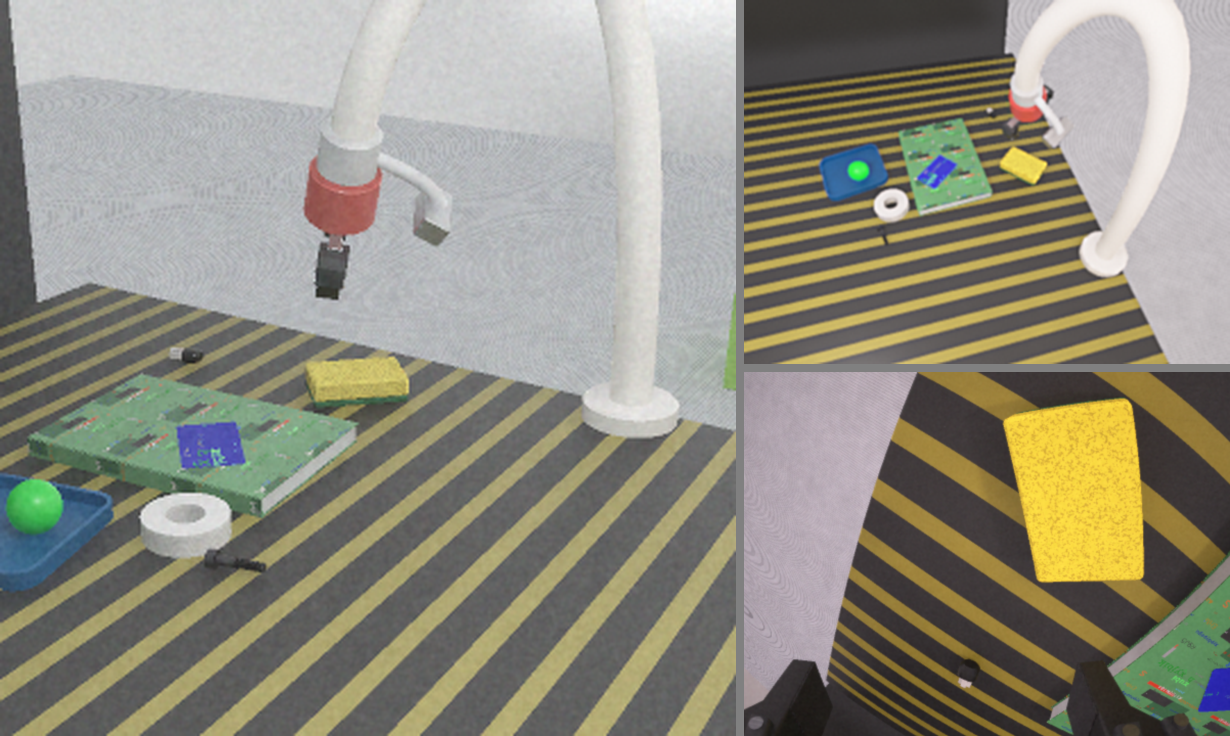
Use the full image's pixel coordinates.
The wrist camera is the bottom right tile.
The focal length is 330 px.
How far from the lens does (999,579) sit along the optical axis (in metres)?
0.228

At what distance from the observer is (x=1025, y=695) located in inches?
11.41

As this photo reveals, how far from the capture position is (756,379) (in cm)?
104.7

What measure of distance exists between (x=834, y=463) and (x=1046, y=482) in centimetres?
119.4

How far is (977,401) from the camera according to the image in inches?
6.66

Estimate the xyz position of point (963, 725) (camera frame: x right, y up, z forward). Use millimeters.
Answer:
(-27, -207, 363)

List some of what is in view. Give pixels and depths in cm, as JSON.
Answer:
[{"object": "plug", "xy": [968, 671], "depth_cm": 27.5}, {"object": "sponge", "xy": [1080, 489], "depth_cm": 15.2}]

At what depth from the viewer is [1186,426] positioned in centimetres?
13.8

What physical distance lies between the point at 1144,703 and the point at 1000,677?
129mm

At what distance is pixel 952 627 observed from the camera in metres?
0.271

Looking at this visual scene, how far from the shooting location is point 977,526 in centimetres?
21.1

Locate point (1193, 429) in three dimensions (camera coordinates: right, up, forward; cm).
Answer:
(10.5, 6.2, 13.7)

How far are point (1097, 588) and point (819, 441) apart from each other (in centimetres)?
123.5

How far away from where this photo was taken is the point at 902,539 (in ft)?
0.784
